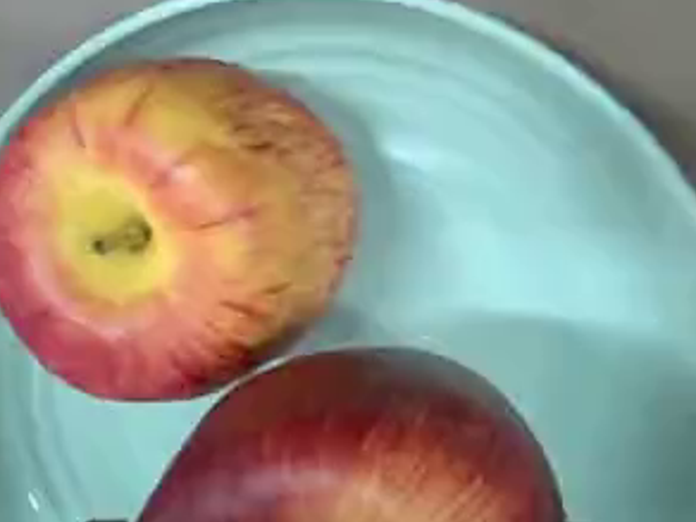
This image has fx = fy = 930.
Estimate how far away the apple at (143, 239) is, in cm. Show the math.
Real size ≈ 7.2 cm
Endpoints: (11, 325), (321, 125)
Size in pixels = √((321 - 11)² + (325 - 125)²) = 369 px
Distance from the camera = focal length · real size / size in pixels = 930 · 7.2 / 369 = 18.1 cm
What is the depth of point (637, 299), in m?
0.208
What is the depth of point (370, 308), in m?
0.223
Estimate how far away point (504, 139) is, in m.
0.207
